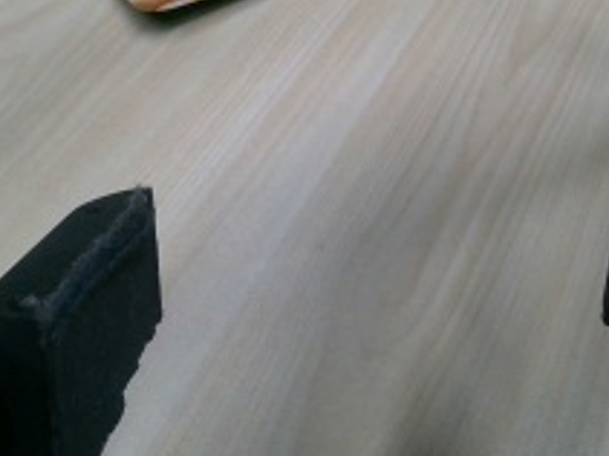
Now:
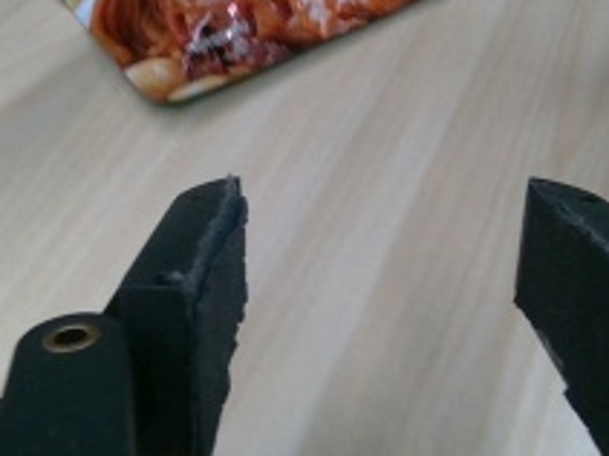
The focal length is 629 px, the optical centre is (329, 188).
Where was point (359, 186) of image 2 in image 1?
[326, 83]
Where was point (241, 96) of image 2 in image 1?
[225, 12]
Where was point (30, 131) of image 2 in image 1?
[36, 42]
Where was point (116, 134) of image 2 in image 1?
[112, 43]
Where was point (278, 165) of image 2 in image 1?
[254, 67]
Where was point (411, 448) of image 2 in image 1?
[352, 289]
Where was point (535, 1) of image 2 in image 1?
out of view
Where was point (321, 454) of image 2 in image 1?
[271, 292]
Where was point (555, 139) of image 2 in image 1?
[514, 45]
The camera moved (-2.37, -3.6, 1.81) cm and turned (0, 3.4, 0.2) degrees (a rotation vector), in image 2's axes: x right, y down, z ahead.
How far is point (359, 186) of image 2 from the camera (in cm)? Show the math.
Match in image 1: (326, 83)
Lens distortion: small
Corrected for the turn = (326, 83) rotated by (0, -3.4, -0.2) degrees = (288, 83)
Parallax in y = 83 - 186 = -103 px
Pixels from centre = 83 - 188 = -105 px
Depth = (focal length · move down - pixels from centre · move ahead) / parallax = (629 · (-3.6) - (-105) · 1.81) / (-103) = (-2264.4 - (-190.05)) / (-103) = -2074.35 / (-103) = 20.1 cm
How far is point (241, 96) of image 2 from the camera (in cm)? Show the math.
Match in image 1: (225, 12)
Lens distortion: small
Corrected for the turn = (225, 12) rotated by (0, -3.4, -0.2) degrees = (186, 10)
Parallax in y = 10 - 96 = -86 px
Pixels from centre = 10 - 188 = -178 px
Depth = (focal length · move down - pixels from centre · move ahead) / parallax = (629 · (-3.6) - (-178) · 1.81) / (-86) = (-2264.4 - (-322.18)) / (-86) = -1942.22 / (-86) = 22.6 cm
